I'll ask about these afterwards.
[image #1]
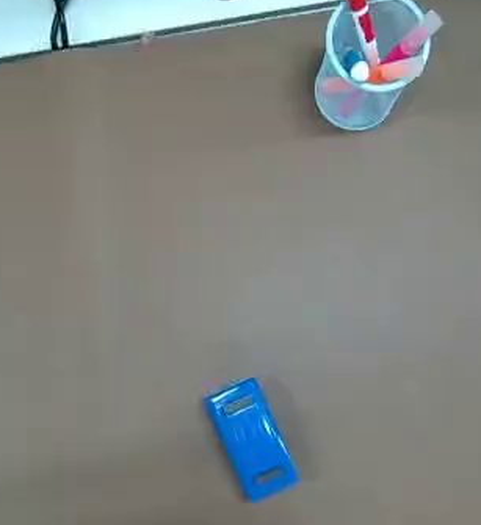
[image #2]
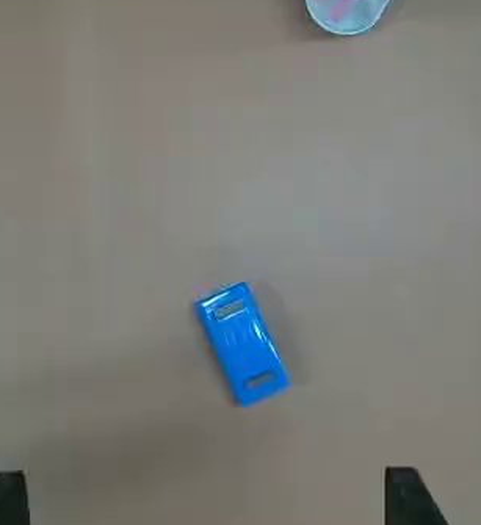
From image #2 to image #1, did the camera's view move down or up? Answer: up
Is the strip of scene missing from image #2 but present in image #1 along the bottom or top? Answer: top
